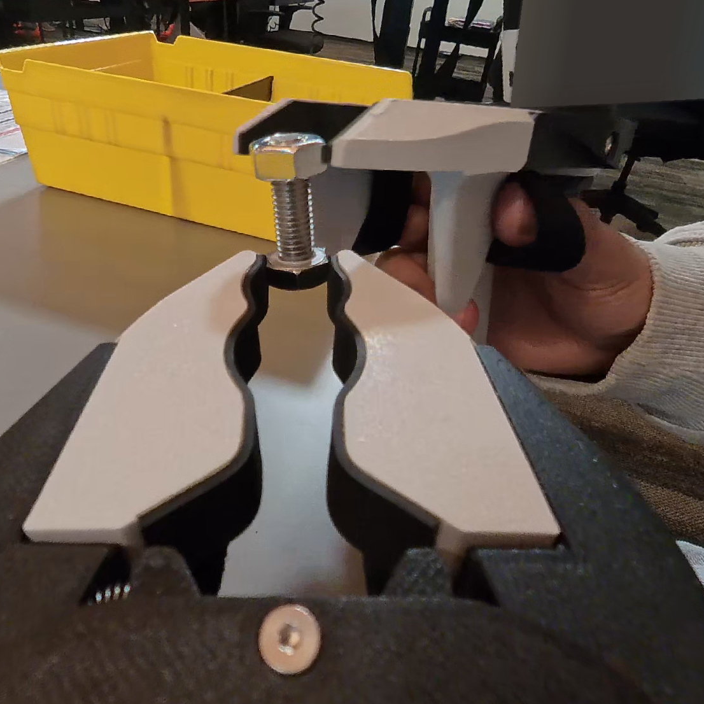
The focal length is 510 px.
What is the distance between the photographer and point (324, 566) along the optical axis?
0.639 ft

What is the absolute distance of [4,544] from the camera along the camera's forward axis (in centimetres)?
6.1

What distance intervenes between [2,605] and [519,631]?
0.054 metres

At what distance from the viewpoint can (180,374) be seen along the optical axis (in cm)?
8.5

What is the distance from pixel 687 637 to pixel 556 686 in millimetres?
18

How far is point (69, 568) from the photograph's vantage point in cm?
6.0

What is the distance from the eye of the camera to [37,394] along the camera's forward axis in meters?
0.229

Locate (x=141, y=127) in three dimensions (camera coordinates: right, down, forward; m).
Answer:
(-0.151, -0.161, 0.331)

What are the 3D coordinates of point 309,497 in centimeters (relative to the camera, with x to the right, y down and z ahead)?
(-2.0, 5.6, 21.5)

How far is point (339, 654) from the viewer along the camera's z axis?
0.175 feet

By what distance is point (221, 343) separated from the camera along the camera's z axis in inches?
3.62

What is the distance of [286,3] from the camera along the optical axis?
11.769ft

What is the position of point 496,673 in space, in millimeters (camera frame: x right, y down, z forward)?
(13, 29, 54)

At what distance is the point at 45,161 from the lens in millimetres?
372

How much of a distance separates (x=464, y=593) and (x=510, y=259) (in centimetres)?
11.5
